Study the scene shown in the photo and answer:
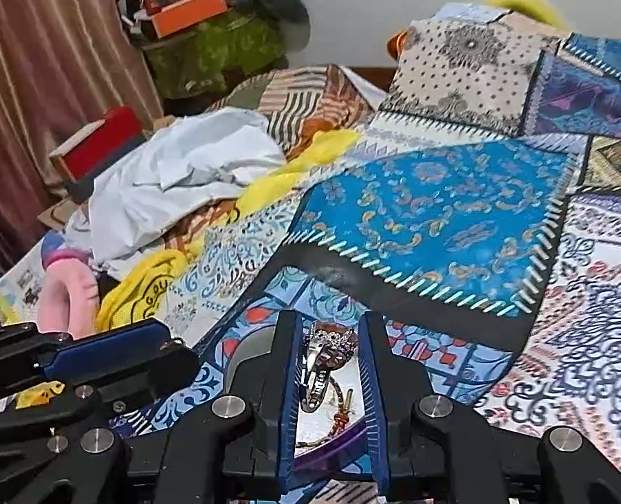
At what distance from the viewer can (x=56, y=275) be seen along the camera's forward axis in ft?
2.156

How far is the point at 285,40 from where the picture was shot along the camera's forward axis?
1755 millimetres

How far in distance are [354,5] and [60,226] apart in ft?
4.370

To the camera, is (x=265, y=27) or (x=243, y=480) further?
(x=265, y=27)

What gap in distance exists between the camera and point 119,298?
0.607 m

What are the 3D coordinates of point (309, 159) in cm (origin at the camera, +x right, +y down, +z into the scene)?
(-0.2, -13.2, 59.6)

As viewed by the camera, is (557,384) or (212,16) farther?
(212,16)

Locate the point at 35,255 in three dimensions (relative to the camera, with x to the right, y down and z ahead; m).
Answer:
(-0.649, 0.019, 0.853)

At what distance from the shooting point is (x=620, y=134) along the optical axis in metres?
0.387

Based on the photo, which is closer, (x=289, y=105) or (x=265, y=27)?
(x=289, y=105)

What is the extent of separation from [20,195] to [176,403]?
158.6 cm

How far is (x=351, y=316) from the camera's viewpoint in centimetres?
30.1

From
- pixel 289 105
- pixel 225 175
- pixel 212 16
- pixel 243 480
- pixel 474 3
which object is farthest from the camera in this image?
pixel 212 16

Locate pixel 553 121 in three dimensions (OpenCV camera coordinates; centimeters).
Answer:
(35.5, -18.6, 52.7)

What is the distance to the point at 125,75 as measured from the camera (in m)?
1.594

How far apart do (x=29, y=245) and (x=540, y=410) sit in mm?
1784

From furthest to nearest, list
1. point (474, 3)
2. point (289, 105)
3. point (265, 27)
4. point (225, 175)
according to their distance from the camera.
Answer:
point (265, 27) → point (474, 3) → point (289, 105) → point (225, 175)

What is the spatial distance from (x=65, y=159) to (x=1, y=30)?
856mm

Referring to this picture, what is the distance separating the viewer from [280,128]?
3.329ft

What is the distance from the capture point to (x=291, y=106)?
1075 mm

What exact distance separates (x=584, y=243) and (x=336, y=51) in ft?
5.354

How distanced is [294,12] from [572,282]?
1.656 meters

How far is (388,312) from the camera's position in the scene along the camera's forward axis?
303mm
